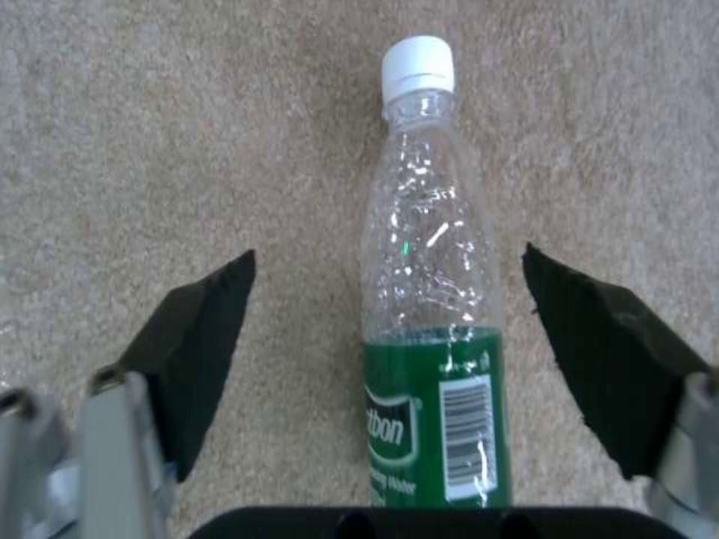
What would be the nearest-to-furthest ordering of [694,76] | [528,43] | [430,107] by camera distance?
1. [430,107]
2. [528,43]
3. [694,76]

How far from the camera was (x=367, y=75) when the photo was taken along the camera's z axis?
0.18m

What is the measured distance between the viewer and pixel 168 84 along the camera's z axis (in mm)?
153

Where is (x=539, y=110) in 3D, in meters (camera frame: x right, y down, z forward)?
(0.104, -0.070, 0.210)

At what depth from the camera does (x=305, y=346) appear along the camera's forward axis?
6.60 inches

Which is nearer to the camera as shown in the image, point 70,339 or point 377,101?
point 70,339

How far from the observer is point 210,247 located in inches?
6.19

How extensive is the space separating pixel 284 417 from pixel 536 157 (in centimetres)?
17.3

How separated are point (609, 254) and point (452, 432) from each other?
16.2 centimetres

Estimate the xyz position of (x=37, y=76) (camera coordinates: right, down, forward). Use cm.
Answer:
(-12.5, -5.6, 14.0)

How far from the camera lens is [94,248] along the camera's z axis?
14.4cm

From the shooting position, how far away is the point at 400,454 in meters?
0.13

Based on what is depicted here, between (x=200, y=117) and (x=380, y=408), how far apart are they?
0.12m

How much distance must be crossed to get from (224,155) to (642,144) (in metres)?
0.25

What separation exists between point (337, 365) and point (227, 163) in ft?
0.28

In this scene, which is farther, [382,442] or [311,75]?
[311,75]

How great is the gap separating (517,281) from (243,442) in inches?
6.10

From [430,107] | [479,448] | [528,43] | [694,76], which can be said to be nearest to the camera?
[479,448]

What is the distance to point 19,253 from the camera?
0.450 feet

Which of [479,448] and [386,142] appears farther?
[386,142]

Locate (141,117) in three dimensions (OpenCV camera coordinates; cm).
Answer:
(-9.1, -4.8, 15.0)

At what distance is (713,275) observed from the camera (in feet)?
0.82

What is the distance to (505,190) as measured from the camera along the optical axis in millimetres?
202
